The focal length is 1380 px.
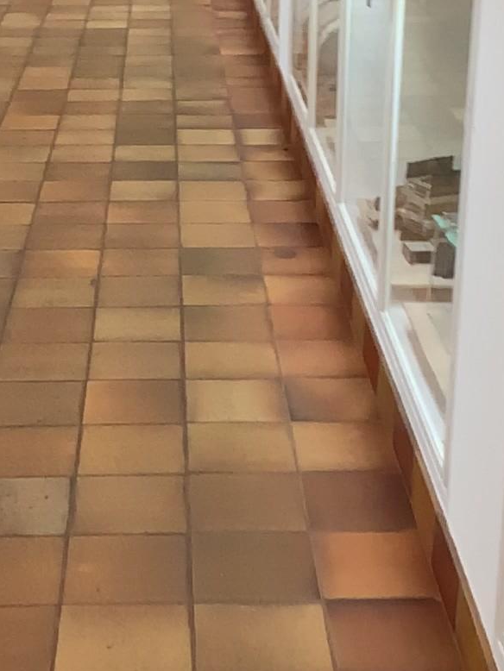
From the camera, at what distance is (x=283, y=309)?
13.1ft

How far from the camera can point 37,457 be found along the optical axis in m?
3.20

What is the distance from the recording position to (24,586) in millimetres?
2711

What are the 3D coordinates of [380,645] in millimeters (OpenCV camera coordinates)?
(235, 567, 2564)

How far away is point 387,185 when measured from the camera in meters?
4.19

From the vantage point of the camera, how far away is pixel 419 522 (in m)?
2.96

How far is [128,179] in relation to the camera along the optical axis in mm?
4939

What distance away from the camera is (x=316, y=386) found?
3.56 metres

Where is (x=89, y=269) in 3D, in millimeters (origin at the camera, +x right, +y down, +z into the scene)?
(-501, -202, 4234)

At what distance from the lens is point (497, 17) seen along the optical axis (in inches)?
79.2

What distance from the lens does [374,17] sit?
4279 millimetres

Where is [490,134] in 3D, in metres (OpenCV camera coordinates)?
(0.36, -0.30, 2.07)
